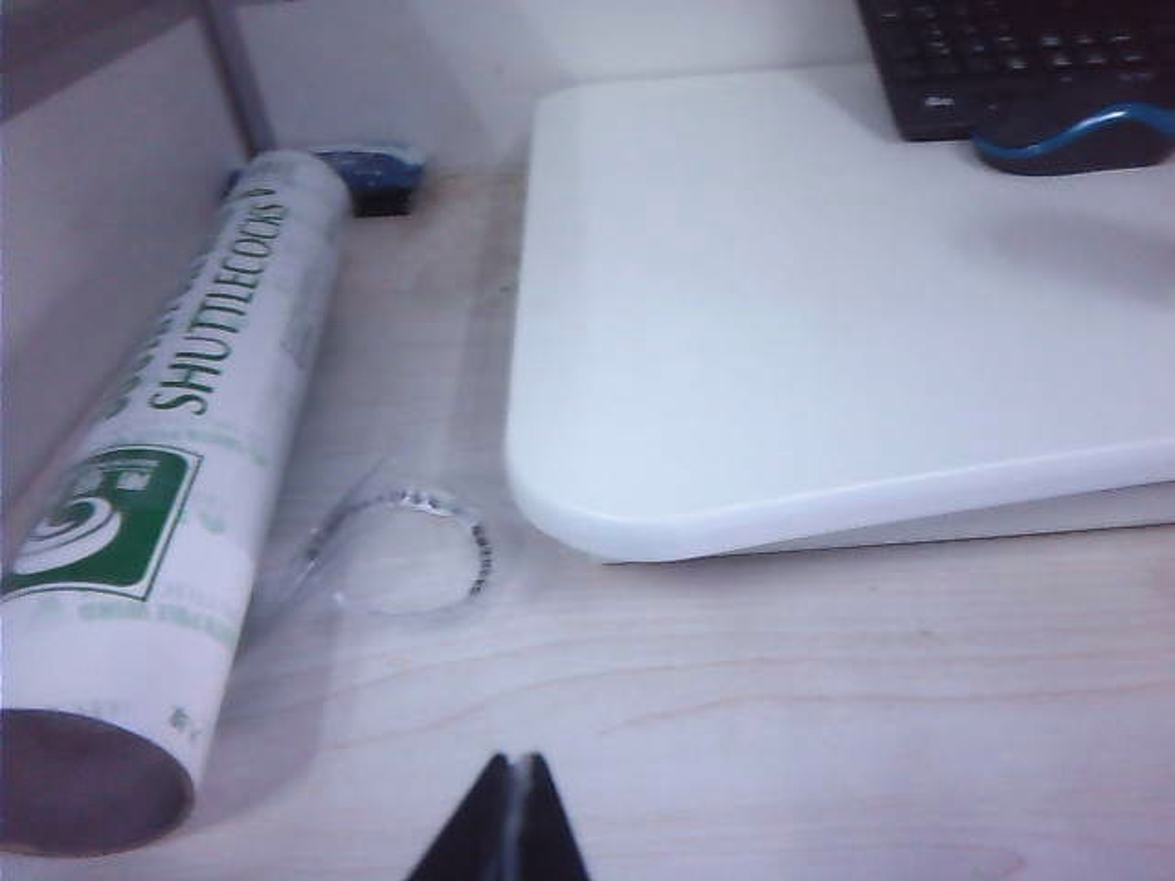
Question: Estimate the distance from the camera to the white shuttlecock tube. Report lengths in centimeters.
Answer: ~21.8 cm

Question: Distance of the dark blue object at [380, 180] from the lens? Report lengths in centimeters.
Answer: ~56.5 cm

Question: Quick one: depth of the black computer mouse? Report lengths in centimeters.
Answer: ~40.3 cm

